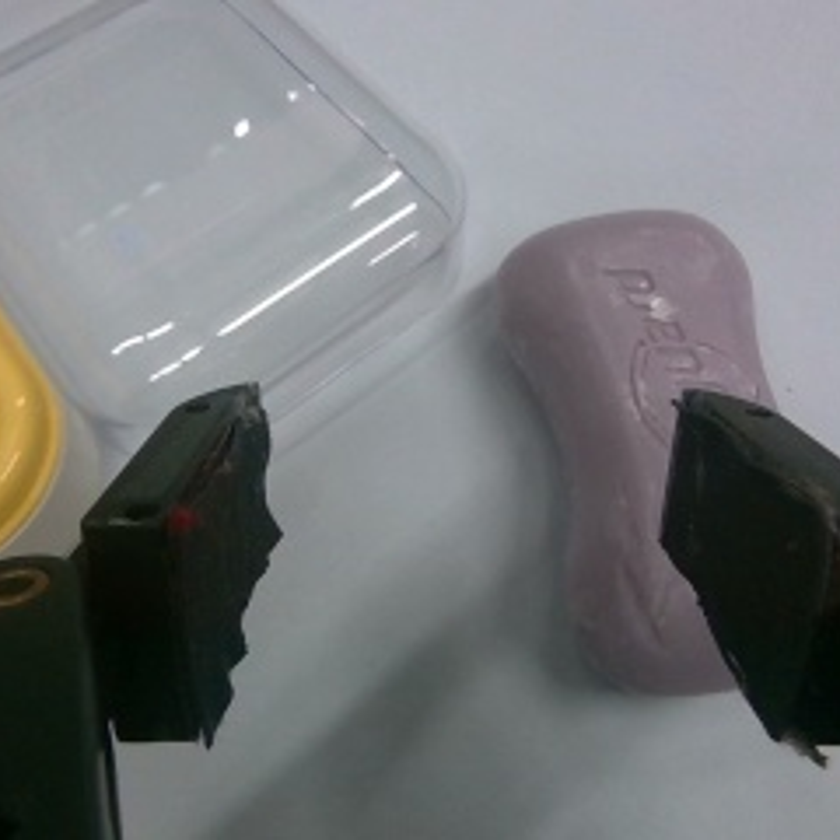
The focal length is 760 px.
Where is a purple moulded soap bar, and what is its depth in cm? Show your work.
Pixel: (624, 288)
Endpoints: (610, 219), (696, 690)
Apparent span = √((696 - 610)² + (690 - 219)²) = 479 px
True span ≈ 8.7 cm
Depth = focal length × true span / apparent span = 760 × 8.7 / 479 = 13.8 cm
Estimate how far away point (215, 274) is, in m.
0.180
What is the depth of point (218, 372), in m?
0.170
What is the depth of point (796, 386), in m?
0.166
